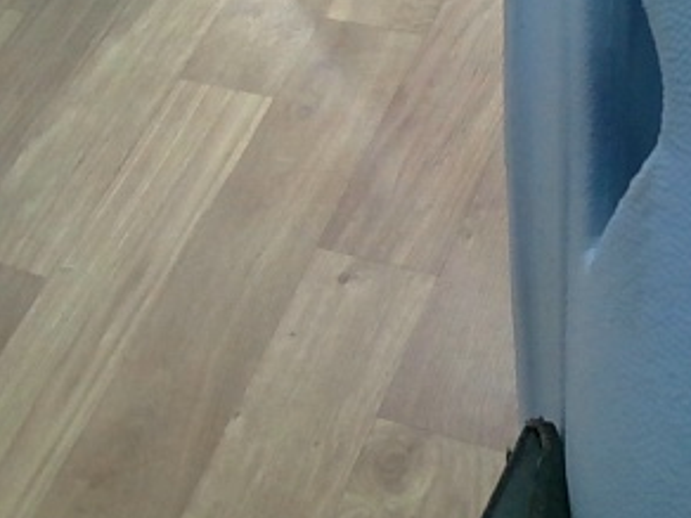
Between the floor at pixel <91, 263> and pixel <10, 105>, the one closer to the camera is the floor at pixel <91, 263>.
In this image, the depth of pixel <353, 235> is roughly 792 mm.
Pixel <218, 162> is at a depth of 891 mm.
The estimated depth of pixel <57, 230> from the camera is 907 mm.
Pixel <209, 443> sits 729 mm from the camera.
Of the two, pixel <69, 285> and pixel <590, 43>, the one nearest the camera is pixel <590, 43>.
